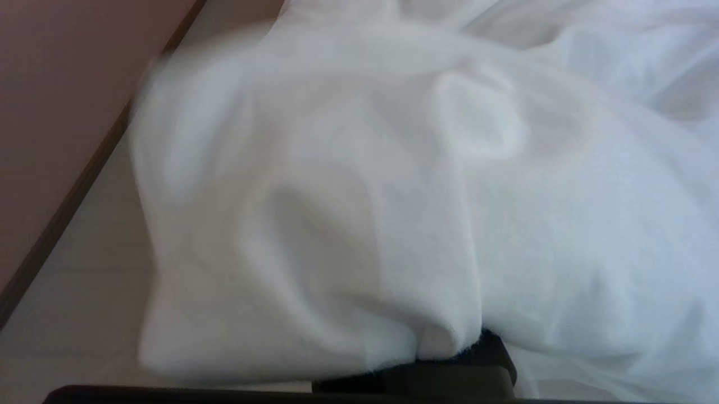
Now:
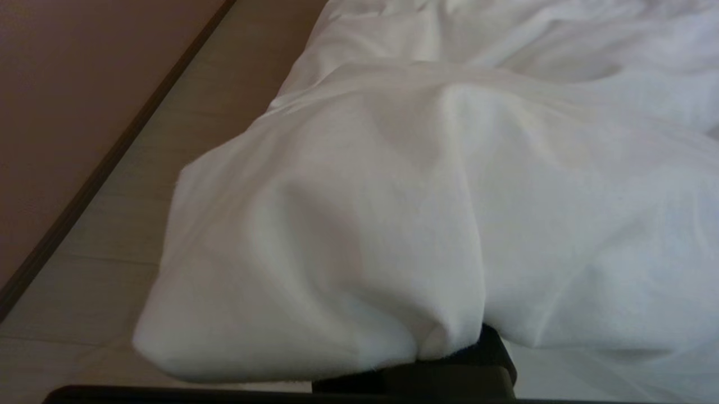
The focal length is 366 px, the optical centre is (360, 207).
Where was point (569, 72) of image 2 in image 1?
[524, 35]
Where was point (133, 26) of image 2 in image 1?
[100, 32]
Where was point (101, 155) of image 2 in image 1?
[81, 166]
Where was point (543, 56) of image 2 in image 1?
[499, 21]
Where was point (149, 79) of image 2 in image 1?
[123, 86]
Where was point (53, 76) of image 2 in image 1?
[20, 89]
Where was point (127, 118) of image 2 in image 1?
[104, 127]
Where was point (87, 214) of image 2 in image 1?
[72, 226]
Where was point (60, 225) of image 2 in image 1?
[45, 240]
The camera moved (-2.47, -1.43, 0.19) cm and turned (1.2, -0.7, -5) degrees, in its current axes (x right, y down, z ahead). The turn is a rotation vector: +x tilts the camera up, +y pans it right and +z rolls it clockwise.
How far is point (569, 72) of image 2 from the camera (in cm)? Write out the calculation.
Same point in image 1: (524, 35)
Lens distortion: small
Corrected for the turn = (524, 35) rotated by (-1.2, 0.7, 5) degrees = (542, 58)
Shift in x = 542 − 569 = -27 px
Pixels from centre = 542 − 360 = 182 px
Depth = (focal length × move right − pixels from centre × move ahead) ÷ shift = (366 × (-2.47) − 182 × 0.19) ÷ (-27) = (-904.02 − 34.58) ÷ (-27) = -938.6 ÷ (-27) = 34.8 cm
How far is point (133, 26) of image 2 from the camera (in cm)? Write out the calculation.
Same point in image 1: (100, 32)
Lens distortion: small
Corrected for the turn = (100, 32) rotated by (-1.2, 0.7, 5) degrees = (125, 21)
Shift in x = 125 − 133 = -8 px, too small to triangulate
Depth by eye ≈ 111.8 cm
